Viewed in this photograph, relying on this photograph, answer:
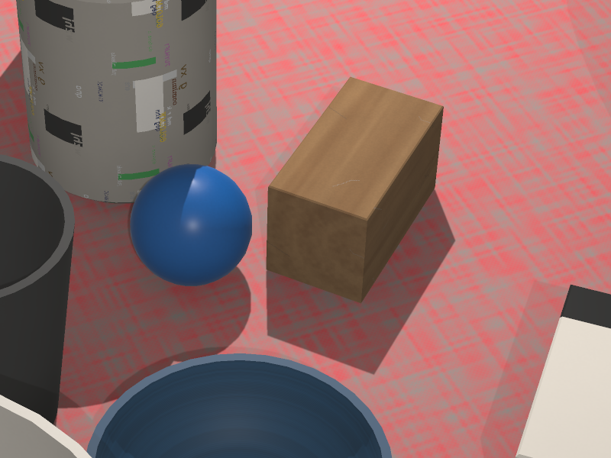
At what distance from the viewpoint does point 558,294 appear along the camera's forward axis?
2.109 feet

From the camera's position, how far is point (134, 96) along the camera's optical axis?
0.629 m

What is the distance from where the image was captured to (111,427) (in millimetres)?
555

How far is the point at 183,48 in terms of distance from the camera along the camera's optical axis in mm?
627

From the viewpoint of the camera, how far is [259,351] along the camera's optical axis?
61.8 centimetres

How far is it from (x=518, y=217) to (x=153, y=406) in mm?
174

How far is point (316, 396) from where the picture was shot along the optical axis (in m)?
0.572

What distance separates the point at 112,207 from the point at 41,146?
34mm

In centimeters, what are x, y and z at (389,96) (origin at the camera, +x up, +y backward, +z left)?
(4.8, -65.7, -3.0)

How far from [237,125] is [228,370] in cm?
15.6

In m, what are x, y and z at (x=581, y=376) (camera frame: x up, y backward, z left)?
(-0.046, -0.556, -0.085)

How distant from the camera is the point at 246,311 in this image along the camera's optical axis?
0.632 meters

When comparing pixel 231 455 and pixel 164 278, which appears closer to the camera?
pixel 231 455

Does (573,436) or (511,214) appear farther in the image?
(511,214)

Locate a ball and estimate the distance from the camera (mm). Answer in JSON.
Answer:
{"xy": [191, 224], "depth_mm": 610}

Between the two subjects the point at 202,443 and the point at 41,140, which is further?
the point at 41,140

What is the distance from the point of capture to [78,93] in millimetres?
630
